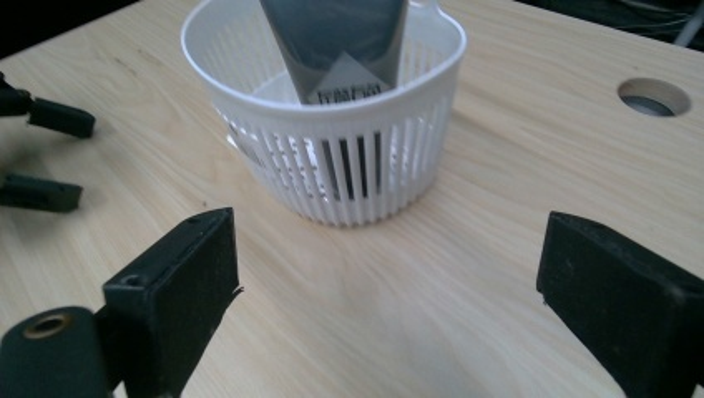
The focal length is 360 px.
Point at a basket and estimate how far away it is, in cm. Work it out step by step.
Pixel: (342, 158)
Endpoints: (220, 112), (449, 112)
Span in the image = 449 − 220 = 229 px
Physical span ≈ 11.7 cm
Depth = focal length × physical span / span in the image = 360 × 11.7 / 229 = 18.4 cm
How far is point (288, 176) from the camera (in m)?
0.20
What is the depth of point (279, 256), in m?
0.23
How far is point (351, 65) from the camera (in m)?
0.16
